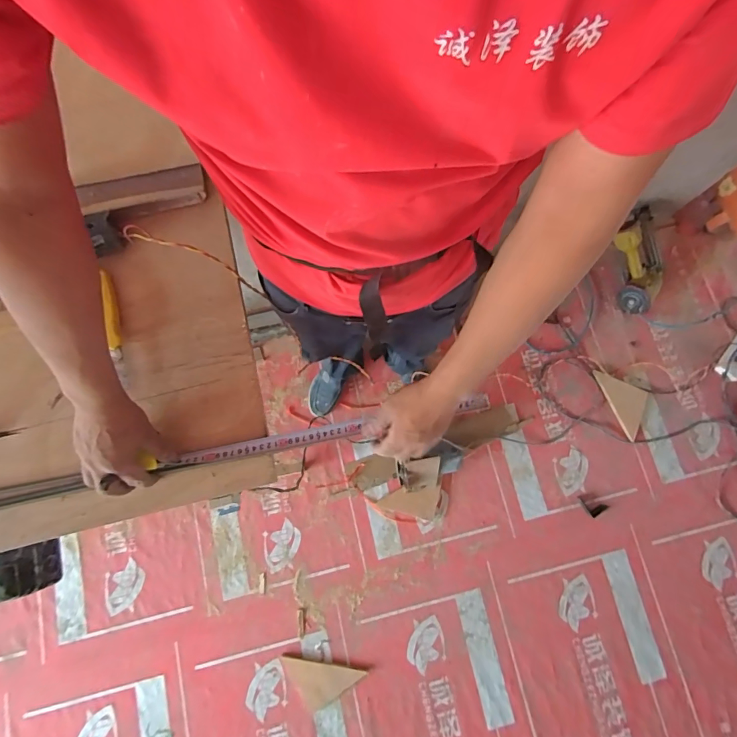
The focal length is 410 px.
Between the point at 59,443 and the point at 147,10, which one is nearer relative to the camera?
the point at 147,10

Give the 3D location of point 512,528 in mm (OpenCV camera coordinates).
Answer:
(472, 527, 1346)

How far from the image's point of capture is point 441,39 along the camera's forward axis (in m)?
0.196

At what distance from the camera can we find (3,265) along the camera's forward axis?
0.326 metres

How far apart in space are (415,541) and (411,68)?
4.359 feet

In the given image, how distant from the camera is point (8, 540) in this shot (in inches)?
21.43

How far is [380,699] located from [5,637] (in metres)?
1.112

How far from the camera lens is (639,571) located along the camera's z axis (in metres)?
1.325

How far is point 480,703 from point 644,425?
3.448 ft

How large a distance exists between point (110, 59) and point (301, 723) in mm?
1531

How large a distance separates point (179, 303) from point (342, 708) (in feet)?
4.085

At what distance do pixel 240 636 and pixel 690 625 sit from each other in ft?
4.536

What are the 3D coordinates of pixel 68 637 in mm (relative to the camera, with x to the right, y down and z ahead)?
(-892, 799, 1217)

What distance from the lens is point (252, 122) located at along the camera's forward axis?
0.800 feet

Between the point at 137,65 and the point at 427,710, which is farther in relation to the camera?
the point at 427,710

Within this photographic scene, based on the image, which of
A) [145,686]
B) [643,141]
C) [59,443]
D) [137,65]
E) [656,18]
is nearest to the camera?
[656,18]

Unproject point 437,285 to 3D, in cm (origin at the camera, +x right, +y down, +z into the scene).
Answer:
(8.2, -9.8, 48.5)

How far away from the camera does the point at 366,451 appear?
140.4cm

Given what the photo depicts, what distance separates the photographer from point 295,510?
134.6 centimetres

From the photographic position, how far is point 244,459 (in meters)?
0.574

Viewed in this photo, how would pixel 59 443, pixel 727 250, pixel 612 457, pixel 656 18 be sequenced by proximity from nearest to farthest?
pixel 656 18 → pixel 59 443 → pixel 612 457 → pixel 727 250

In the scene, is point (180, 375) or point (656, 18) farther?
point (180, 375)

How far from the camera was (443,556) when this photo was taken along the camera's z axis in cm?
131.0
